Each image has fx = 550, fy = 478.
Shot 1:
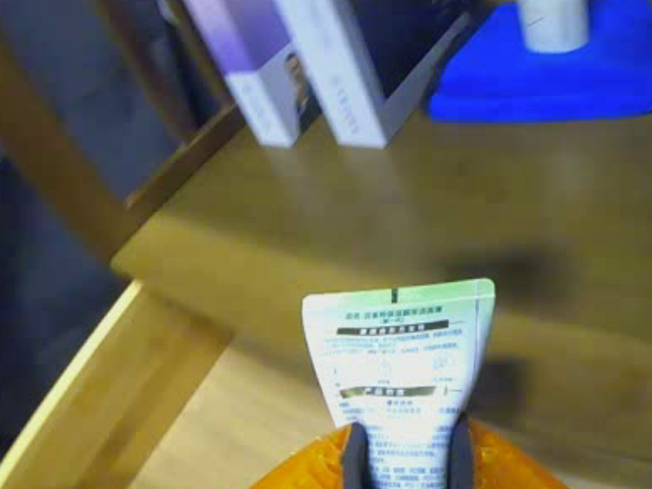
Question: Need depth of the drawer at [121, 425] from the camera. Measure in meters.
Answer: around 0.335 m

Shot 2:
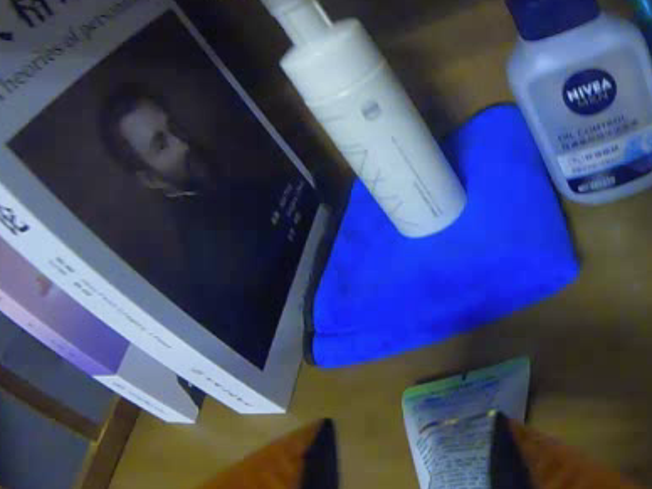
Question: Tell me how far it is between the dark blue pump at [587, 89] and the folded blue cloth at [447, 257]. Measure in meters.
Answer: around 0.109 m

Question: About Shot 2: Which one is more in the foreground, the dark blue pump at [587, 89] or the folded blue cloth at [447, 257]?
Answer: the dark blue pump

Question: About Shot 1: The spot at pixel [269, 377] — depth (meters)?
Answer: around 0.370 m

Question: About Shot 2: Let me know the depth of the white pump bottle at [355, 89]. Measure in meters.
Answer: around 0.235 m

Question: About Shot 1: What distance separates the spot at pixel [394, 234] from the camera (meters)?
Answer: around 0.268 m

